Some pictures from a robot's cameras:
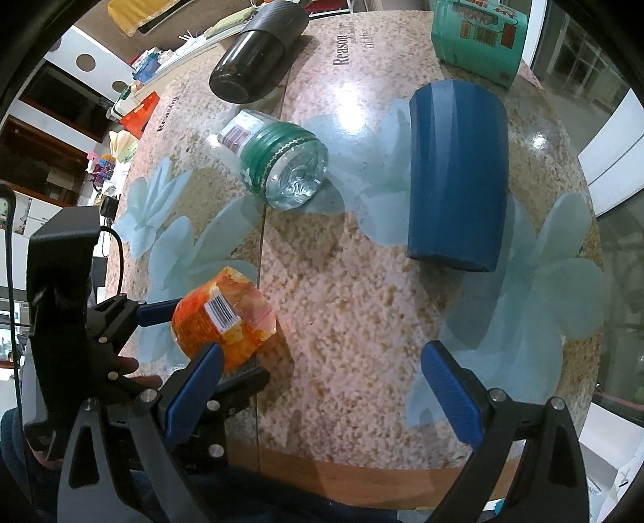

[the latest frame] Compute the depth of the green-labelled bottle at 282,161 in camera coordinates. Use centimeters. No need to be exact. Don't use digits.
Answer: Fourteen centimetres.
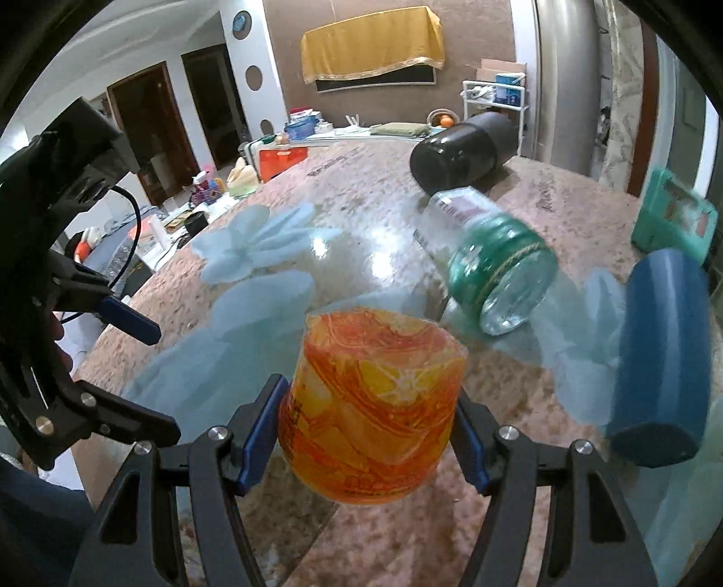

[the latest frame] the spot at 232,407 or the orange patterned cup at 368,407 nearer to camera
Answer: The orange patterned cup at 368,407.
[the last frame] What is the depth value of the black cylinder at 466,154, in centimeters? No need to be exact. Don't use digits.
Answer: Twenty-three centimetres.
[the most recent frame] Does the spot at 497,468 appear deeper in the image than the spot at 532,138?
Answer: Nope.
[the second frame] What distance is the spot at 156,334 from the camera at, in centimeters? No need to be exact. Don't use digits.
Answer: Sixteen centimetres.
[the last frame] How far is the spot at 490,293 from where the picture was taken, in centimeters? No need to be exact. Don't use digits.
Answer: Twelve centimetres.
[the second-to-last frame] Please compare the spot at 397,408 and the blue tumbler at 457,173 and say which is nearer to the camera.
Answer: The blue tumbler at 457,173.
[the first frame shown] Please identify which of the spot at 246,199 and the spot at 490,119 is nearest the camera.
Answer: The spot at 490,119.
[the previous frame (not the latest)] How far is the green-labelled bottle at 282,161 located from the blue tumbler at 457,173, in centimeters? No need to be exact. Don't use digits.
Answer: Ten centimetres.
